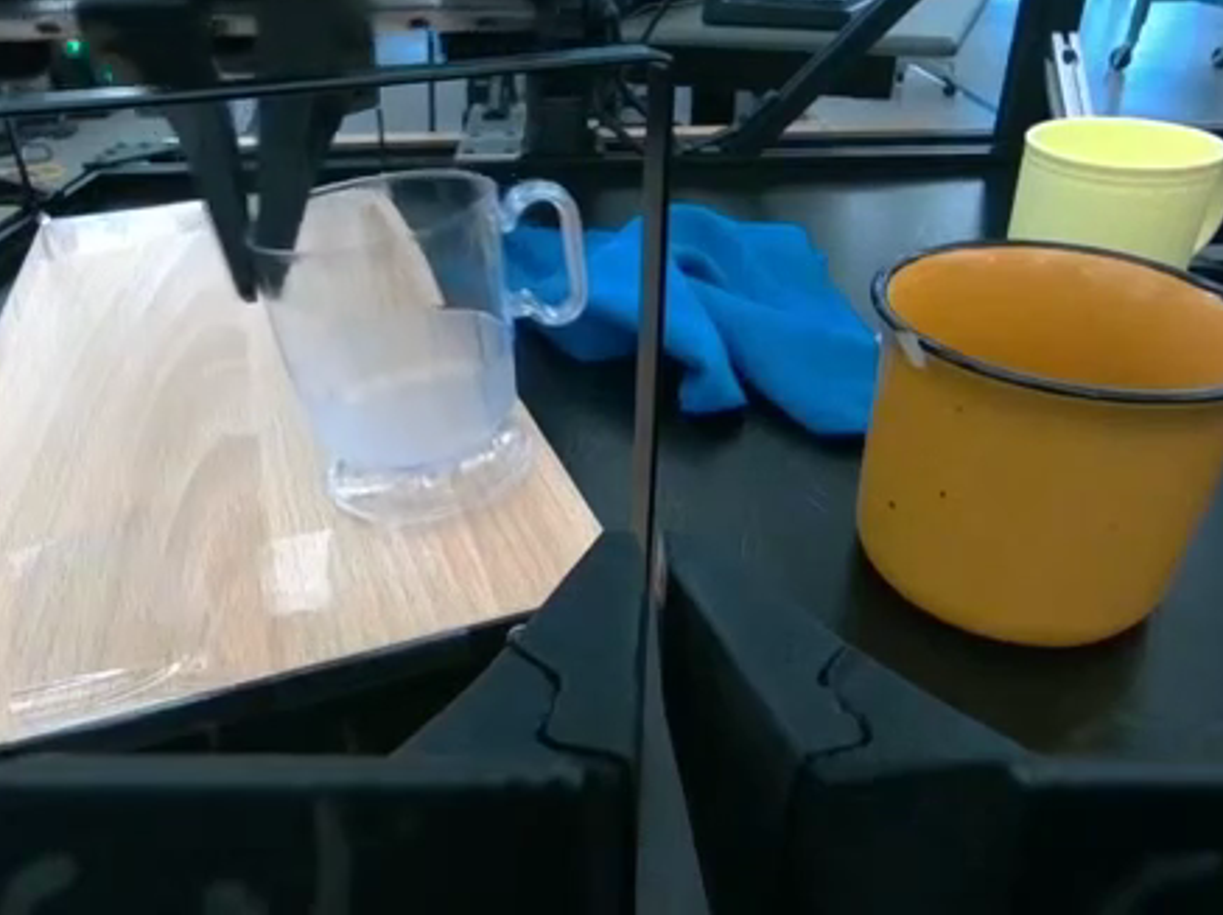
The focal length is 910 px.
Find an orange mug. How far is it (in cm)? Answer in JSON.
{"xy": [1017, 463], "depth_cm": 25.3}
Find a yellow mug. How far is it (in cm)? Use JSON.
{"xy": [1129, 177], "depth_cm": 41.2}
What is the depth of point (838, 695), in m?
0.065
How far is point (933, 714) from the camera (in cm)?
6.3
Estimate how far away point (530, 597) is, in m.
0.252
